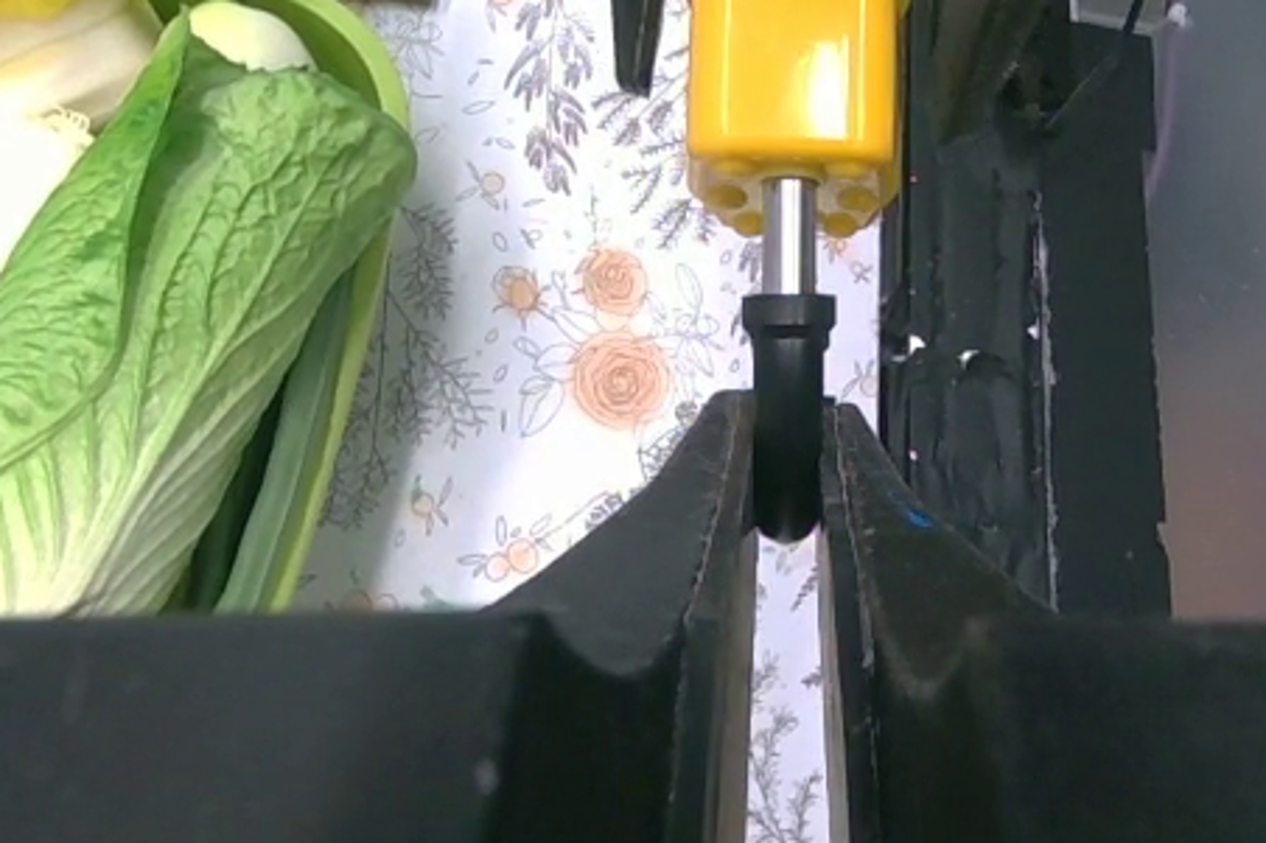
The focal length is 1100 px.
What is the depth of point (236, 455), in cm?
30.2
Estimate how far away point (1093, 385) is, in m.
0.489
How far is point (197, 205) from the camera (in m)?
0.288
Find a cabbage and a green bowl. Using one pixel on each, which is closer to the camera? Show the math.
Cabbage: at (102, 390), depth ≈ 26.9 cm
Green bowl: at (351, 54), depth ≈ 37.4 cm
Compare the depths: 26.9 < 37.4
Closer to the camera: cabbage
